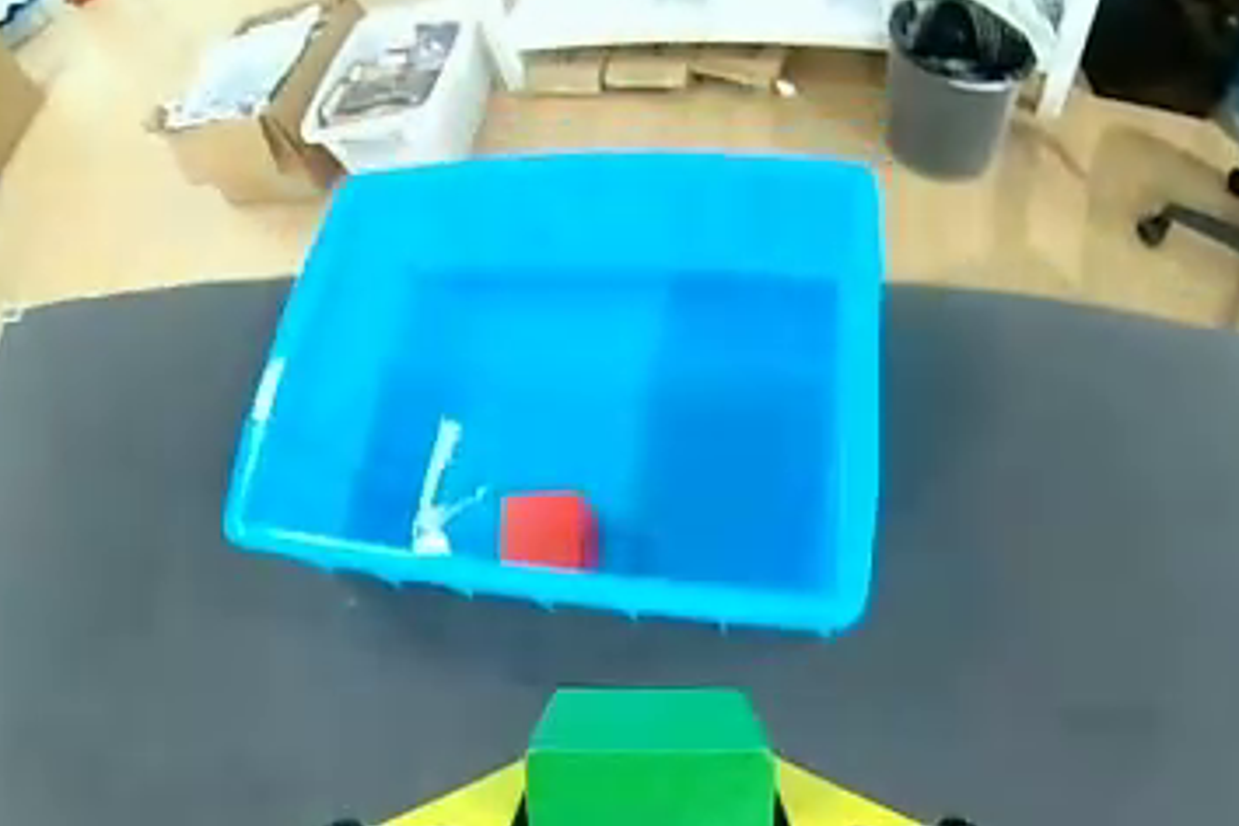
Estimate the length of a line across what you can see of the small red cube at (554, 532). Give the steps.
True size ≈ 3.4 cm
Edge pixels: (502, 532), (596, 532)
Size in pixels = 596 − 502 = 94 px
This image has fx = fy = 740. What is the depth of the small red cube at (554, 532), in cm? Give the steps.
Depth = focal length × true size / size in pixels = 740 × 3.4 / 94 = 26.8 cm
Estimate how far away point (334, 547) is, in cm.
22.3
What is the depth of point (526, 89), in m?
1.353
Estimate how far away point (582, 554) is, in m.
0.261
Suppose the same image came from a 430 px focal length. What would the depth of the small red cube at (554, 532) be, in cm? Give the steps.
Depth = focal length × true size / size in pixels = 430 × 3.4 / 94 = 15.6 cm
